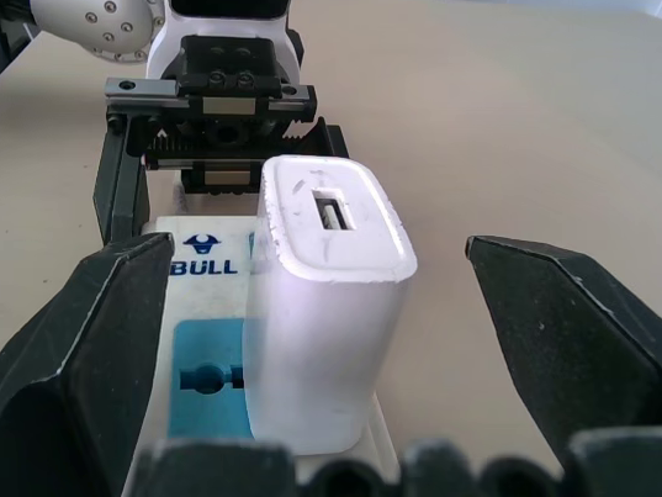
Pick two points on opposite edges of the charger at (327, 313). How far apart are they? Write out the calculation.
True span ≈ 6.6 cm
Opposite edges: (308, 455), (348, 159)
Apparent span = √((348 − 308)² + (455 − 159)²) = 299 px
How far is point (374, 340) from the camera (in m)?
0.09
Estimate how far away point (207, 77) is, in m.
0.17
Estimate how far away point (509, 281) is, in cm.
8.9
